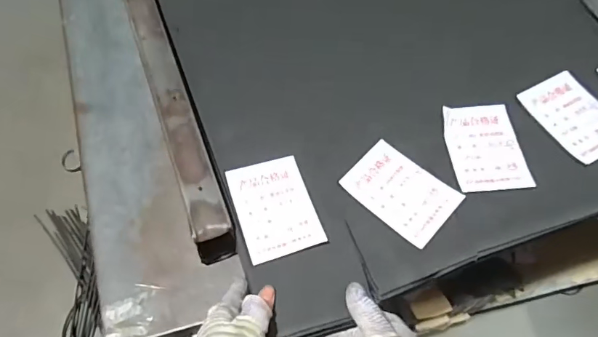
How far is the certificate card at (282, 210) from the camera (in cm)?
46.7
